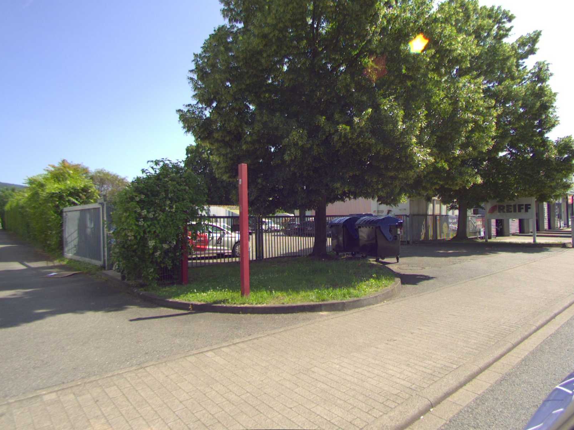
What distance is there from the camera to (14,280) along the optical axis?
7.70m

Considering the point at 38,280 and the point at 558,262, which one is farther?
the point at 558,262

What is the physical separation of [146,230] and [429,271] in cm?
691

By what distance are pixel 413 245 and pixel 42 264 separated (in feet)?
48.9

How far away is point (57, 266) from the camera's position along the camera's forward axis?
1018 centimetres

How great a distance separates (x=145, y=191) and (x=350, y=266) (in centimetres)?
479

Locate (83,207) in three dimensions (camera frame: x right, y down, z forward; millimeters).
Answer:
(-5889, -206, 10193)

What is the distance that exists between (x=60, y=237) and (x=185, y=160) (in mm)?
7600

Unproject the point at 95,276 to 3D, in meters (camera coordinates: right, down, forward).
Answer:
(-4.48, 1.38, 8.30)

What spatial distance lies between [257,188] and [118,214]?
139 inches

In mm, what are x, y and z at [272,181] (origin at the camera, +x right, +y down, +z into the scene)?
(-348, -775, 8665)

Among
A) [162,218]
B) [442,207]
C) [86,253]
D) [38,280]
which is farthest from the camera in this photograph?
[442,207]

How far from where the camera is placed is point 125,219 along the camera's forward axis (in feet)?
20.0

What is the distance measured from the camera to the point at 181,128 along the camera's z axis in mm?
9552

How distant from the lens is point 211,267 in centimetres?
929

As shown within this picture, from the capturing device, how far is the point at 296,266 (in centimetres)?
872

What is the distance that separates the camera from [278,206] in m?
9.90

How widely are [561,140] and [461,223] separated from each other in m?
5.55

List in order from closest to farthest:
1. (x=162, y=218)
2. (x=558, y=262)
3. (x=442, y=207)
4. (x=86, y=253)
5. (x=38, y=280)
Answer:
1. (x=162, y=218)
2. (x=38, y=280)
3. (x=86, y=253)
4. (x=558, y=262)
5. (x=442, y=207)

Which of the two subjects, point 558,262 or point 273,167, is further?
point 558,262

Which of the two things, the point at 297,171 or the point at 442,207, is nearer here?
the point at 297,171

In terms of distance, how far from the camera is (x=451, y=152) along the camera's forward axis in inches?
341

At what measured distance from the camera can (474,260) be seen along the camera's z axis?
436 inches
